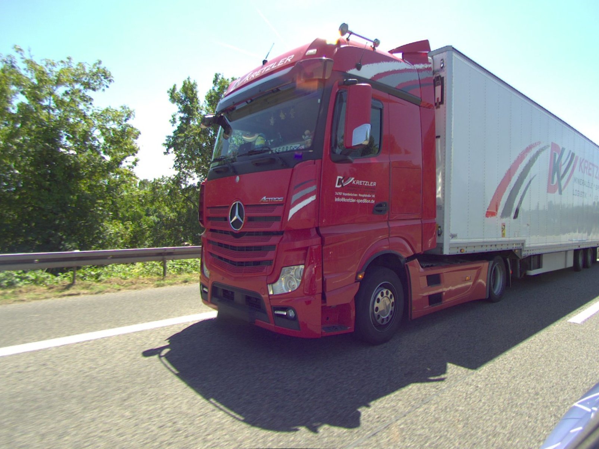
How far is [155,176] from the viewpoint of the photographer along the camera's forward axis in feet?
66.4

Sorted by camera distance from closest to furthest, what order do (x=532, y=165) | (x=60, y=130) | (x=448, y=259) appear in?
(x=448, y=259) < (x=532, y=165) < (x=60, y=130)

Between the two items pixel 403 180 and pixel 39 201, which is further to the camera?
pixel 39 201

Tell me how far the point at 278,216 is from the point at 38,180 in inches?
428

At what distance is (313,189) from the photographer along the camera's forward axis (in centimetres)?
432

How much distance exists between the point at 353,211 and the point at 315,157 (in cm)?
77

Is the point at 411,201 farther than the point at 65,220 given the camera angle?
No

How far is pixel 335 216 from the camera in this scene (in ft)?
13.5

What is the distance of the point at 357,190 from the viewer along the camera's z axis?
4.28 m

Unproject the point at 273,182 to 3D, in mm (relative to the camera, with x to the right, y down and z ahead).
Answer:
(-342, -530, 4832)

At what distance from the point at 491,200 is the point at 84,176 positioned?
13079 mm

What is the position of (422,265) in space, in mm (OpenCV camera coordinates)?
(1697, 541, 5176)

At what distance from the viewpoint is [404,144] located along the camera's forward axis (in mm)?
4851

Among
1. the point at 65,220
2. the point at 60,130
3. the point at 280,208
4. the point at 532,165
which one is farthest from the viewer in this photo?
the point at 60,130

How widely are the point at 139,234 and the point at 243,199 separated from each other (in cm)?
1626

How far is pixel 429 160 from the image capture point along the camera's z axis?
5.23 meters

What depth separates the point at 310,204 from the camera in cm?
437

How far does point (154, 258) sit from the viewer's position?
866 cm

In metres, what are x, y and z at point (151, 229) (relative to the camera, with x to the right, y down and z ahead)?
(-7.73, 0.27, 19.15)

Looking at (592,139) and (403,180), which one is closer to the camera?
(403,180)

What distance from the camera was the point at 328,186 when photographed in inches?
165

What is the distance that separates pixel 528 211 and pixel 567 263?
132 inches

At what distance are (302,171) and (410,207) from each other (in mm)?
1544
